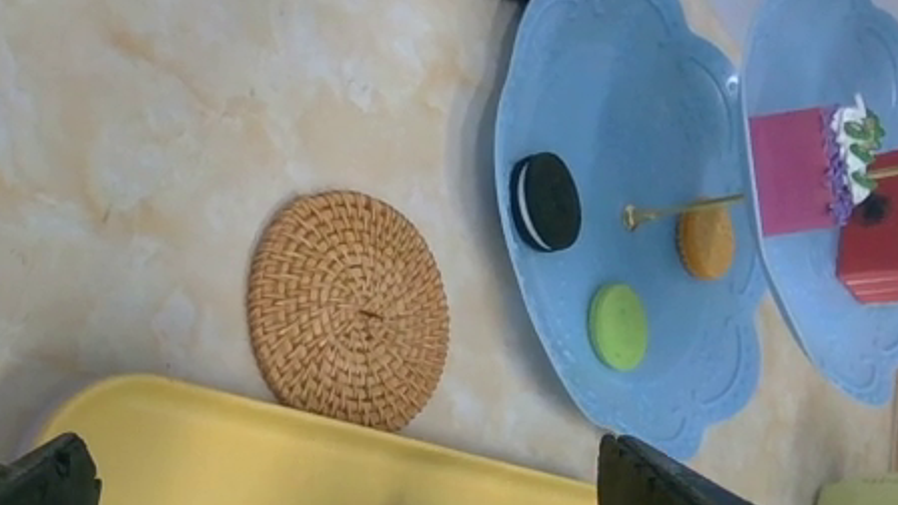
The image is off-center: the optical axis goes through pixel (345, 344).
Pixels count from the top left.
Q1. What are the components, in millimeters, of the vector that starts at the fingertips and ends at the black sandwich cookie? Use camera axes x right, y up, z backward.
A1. 94, 80, -253

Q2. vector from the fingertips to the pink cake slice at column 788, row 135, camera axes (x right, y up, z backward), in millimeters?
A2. 167, 98, -173

